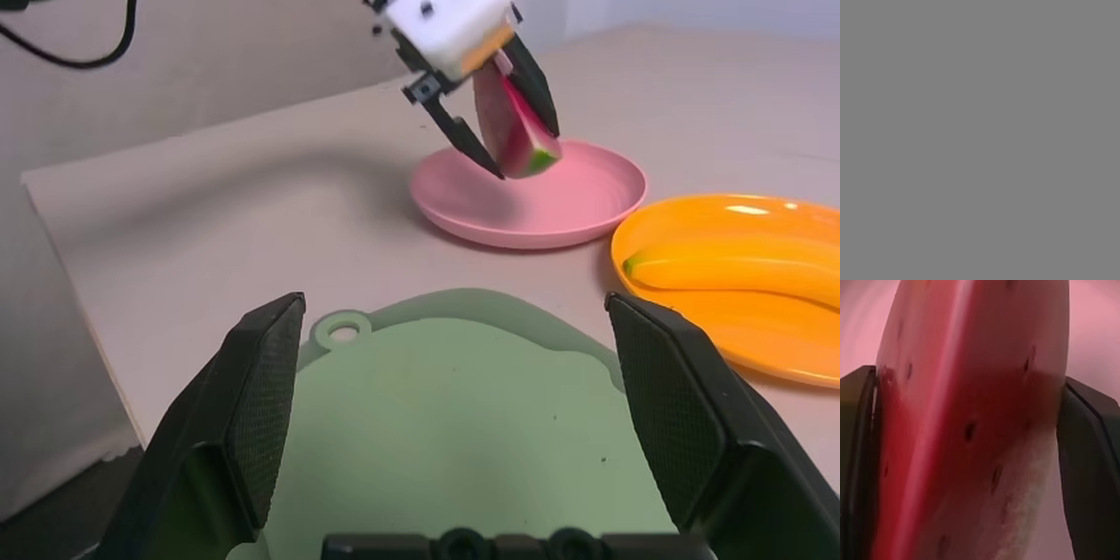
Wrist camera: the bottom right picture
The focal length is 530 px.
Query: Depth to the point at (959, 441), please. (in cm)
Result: 8.1 cm, roughly.
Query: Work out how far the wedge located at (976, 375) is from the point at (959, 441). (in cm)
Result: About 1.1 cm apart.
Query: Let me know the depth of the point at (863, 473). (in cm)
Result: Estimated at 8.9 cm.
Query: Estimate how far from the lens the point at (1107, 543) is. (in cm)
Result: I'd estimate 9.2 cm.
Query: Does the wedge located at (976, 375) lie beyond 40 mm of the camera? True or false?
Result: true
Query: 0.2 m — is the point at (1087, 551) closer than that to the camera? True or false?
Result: true
